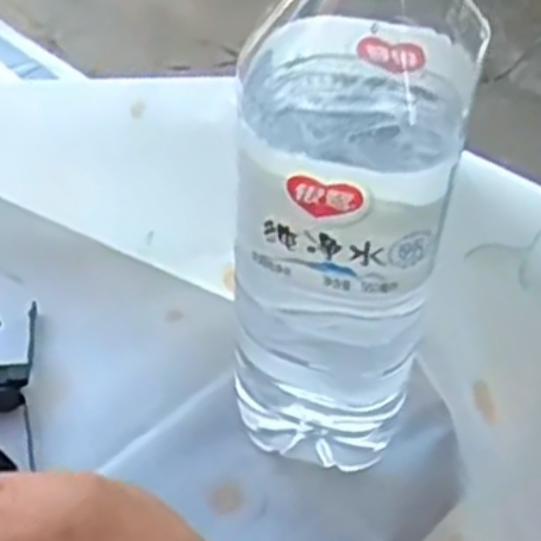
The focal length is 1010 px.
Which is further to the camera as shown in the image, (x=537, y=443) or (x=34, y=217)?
(x=34, y=217)

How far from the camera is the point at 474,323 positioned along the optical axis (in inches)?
12.75

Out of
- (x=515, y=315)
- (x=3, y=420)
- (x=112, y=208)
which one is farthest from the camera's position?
(x=112, y=208)

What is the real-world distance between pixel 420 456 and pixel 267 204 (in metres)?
0.14

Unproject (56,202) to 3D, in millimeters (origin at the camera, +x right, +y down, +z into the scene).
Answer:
(-94, -30, 448)

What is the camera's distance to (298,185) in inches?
10.59

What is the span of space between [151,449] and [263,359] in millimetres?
63

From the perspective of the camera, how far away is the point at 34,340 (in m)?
0.41

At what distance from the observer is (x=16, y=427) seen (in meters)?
0.38

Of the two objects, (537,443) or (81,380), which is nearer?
(537,443)

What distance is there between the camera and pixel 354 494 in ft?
1.19

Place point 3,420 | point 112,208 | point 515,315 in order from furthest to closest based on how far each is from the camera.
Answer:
point 112,208 → point 3,420 → point 515,315

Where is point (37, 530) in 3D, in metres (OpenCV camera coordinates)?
(-0.062, 0.069, 0.259)

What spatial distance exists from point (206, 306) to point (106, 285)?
1.79 inches

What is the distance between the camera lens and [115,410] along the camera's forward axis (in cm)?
38.8

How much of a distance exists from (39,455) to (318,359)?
115 millimetres

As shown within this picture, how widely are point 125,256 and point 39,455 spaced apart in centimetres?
10.1

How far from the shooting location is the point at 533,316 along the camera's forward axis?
30.4 cm

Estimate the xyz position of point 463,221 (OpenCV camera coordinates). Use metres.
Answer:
(0.059, -0.014, 0.317)

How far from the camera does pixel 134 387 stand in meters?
0.40

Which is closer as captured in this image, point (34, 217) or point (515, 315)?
point (515, 315)

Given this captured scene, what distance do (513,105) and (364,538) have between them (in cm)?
117.1

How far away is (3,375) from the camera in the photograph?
379mm
